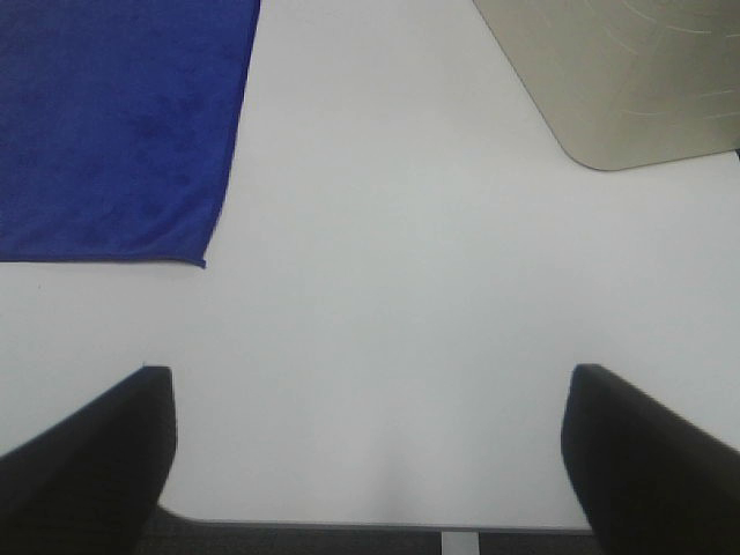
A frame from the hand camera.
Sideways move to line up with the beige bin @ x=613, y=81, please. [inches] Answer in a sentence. For the fingers to line up with the beige bin @ x=613, y=81, the hand should shift 6.4in to the right.
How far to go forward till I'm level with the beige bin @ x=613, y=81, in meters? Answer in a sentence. The approach depth from the fingertips to the beige bin @ x=613, y=81 is about 0.285m.
